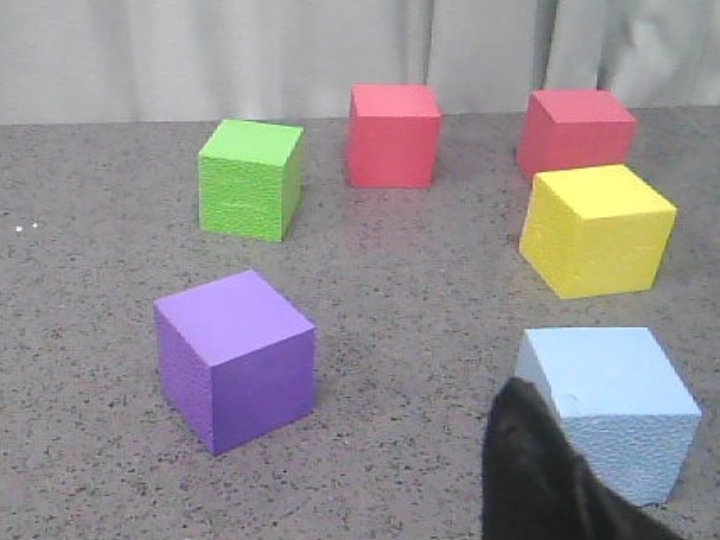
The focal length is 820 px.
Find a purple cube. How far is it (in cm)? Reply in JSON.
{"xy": [233, 340], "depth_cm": 39.2}
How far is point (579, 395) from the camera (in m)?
0.364
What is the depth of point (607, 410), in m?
0.356
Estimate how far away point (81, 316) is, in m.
0.506
